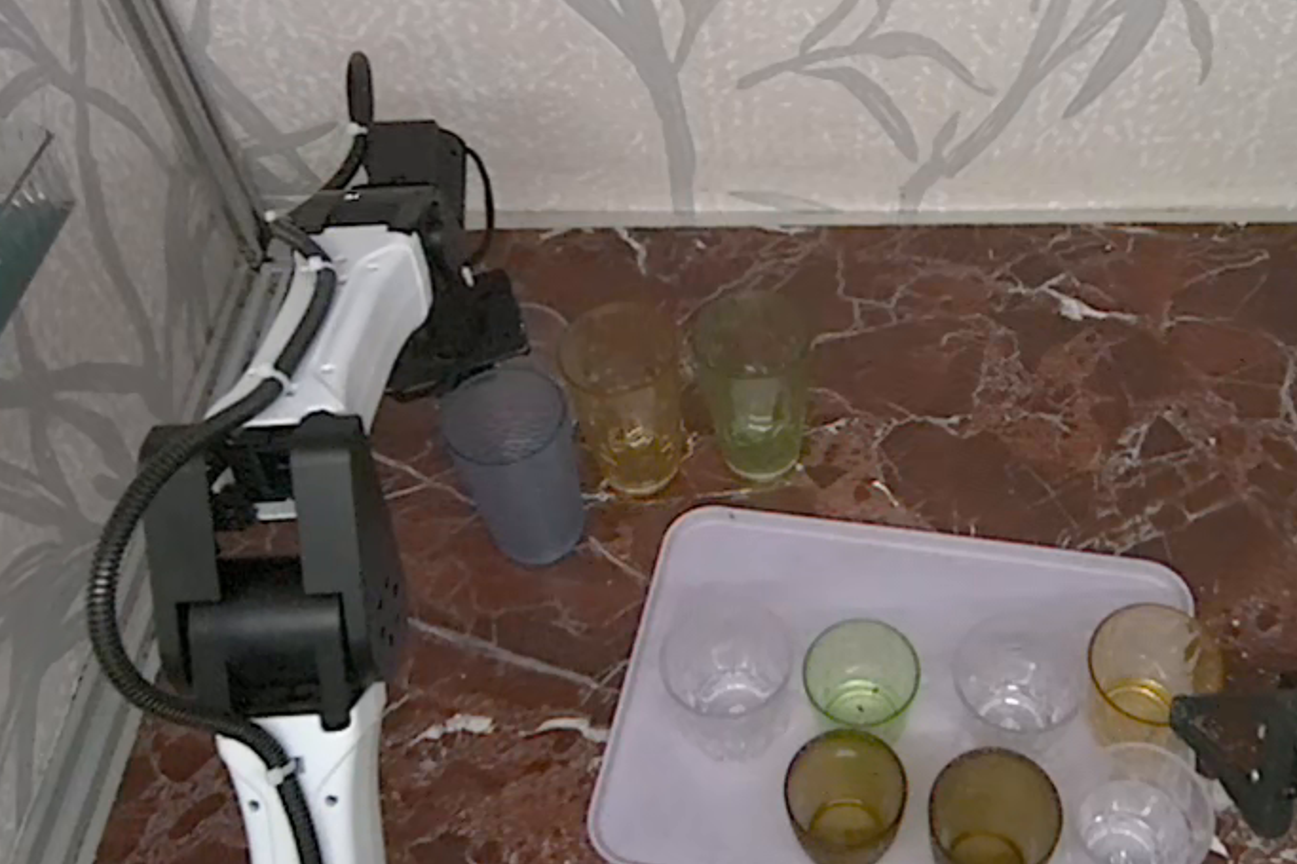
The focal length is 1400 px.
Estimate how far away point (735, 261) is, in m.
1.224
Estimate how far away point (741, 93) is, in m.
1.183
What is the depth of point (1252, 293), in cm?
119.8
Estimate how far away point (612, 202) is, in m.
1.277
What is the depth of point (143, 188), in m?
1.128
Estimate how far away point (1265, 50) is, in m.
1.155
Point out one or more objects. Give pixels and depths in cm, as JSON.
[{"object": "small yellow cup", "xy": [1132, 676], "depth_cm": 92.9}, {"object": "small green cup", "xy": [857, 671], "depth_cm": 93.0}, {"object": "clear cup", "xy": [1016, 684], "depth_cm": 95.5}, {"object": "clear faceted cup", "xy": [728, 656], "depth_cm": 89.8}, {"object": "tall yellow plastic cup", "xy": [637, 405], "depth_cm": 99.8}, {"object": "lavender plastic tray", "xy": [901, 713], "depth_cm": 86.4}]
